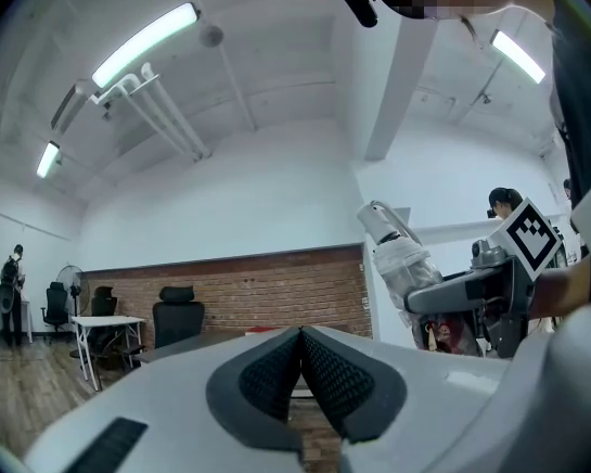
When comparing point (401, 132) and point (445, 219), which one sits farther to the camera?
point (401, 132)

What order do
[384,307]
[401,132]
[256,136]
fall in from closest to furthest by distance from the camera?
[384,307] → [401,132] → [256,136]

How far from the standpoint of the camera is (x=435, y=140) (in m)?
1.551

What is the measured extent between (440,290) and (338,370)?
150 mm

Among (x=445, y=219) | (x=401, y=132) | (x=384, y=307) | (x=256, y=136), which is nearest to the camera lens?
(x=384, y=307)

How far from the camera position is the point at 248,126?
6.555 ft

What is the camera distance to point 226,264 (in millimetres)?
1687

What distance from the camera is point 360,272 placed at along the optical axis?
1.469 m

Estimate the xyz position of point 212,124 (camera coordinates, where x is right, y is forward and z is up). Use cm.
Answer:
(-113.9, 187.2, 153.5)

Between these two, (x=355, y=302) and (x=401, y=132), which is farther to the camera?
(x=401, y=132)

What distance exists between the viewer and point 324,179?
164.6 centimetres

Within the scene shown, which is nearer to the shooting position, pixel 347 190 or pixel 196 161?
pixel 347 190

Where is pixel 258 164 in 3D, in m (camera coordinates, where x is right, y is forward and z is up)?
(-0.434, 1.829, 0.848)

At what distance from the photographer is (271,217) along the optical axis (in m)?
1.602

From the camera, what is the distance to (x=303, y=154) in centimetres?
178.1

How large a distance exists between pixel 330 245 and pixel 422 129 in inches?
79.80

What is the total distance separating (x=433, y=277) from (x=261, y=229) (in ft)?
4.931

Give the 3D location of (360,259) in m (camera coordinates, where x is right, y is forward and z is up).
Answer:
(0.627, 1.504, -0.223)

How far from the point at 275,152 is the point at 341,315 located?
1907 mm

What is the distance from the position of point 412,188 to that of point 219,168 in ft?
7.100

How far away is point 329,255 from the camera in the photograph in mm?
1556

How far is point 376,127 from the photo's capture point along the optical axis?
1.089 m

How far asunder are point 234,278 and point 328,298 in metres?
0.964
